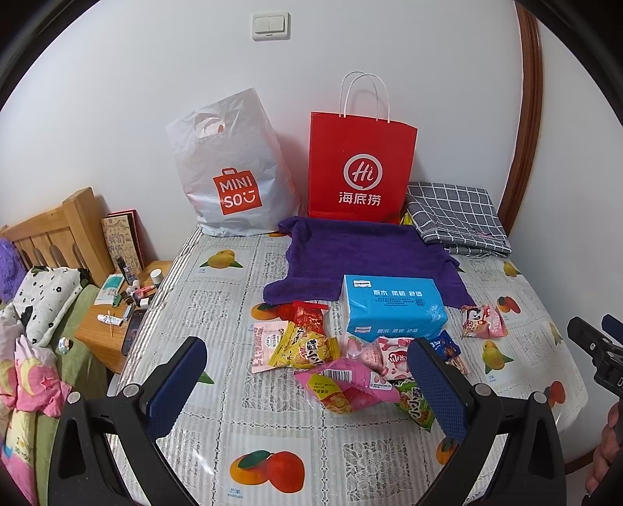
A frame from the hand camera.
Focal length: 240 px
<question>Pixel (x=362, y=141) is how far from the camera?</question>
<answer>42.8 centimetres.</answer>
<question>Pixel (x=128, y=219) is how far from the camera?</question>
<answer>60.6 centimetres.</answer>
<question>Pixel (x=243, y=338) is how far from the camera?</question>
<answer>33.6 centimetres.</answer>
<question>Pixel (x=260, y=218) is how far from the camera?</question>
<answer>51.0 centimetres.</answer>
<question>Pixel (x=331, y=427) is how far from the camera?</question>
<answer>23.9 centimetres.</answer>
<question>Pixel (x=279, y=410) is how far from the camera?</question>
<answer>25.3 centimetres.</answer>
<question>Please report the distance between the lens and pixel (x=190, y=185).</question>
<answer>45.8 centimetres, roughly.</answer>
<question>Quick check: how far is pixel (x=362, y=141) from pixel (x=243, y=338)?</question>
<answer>Around 42.7 centimetres.</answer>
